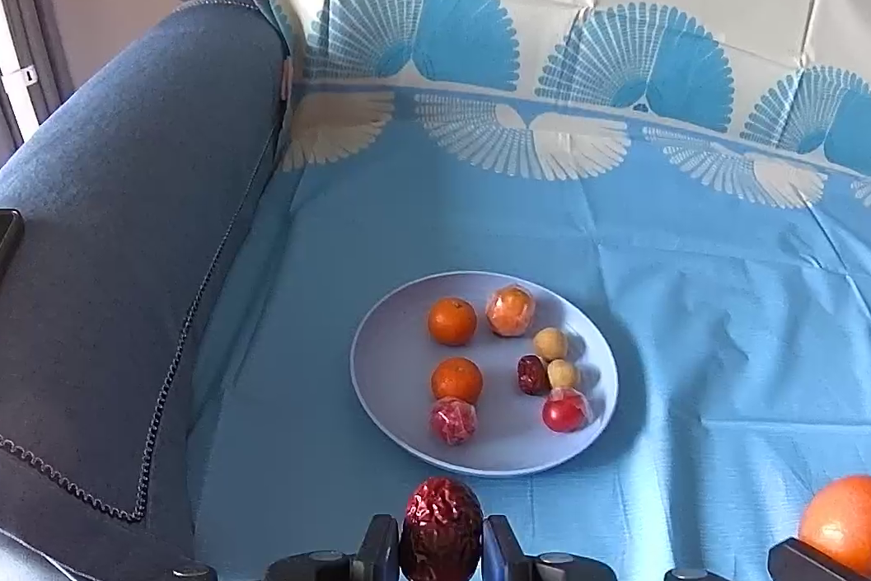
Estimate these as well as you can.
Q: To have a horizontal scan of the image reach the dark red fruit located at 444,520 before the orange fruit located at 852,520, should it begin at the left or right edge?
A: left
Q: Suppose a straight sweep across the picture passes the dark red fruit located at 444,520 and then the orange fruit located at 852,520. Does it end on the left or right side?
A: right
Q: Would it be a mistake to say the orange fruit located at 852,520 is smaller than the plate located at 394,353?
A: no
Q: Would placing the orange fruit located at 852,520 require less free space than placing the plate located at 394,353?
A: yes
